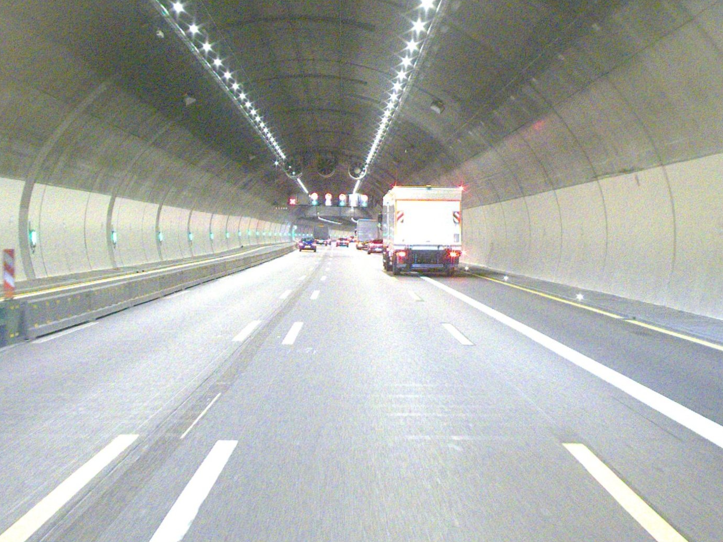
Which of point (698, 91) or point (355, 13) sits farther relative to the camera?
point (355, 13)

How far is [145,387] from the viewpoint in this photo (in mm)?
18018

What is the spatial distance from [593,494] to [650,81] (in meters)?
25.9

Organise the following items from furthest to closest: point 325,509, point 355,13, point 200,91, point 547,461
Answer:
point 200,91, point 355,13, point 547,461, point 325,509

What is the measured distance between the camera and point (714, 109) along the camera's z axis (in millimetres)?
32270

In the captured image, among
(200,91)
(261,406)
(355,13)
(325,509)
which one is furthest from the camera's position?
(200,91)

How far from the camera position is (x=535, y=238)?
72.1 meters

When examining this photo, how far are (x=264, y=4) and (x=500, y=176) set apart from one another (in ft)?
98.7

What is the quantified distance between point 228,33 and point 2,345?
34516 mm

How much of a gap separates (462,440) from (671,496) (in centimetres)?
297

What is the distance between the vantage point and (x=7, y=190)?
49534mm

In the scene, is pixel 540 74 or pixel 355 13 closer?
pixel 540 74

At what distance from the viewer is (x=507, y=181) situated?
255 feet

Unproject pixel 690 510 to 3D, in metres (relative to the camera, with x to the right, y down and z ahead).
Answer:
(1.87, 1.35, 10.21)

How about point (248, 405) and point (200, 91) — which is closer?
point (248, 405)

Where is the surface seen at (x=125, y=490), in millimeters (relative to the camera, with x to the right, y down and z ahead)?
(-1417, 1311, 10824)

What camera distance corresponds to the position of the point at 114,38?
47179mm

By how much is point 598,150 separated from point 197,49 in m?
15.0

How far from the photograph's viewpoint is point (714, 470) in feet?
39.9

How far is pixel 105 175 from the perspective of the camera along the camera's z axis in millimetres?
66194

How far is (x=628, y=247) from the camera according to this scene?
154 feet

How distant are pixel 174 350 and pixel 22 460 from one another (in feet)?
36.6

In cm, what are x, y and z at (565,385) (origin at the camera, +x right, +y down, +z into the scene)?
(212, 118, 1869)
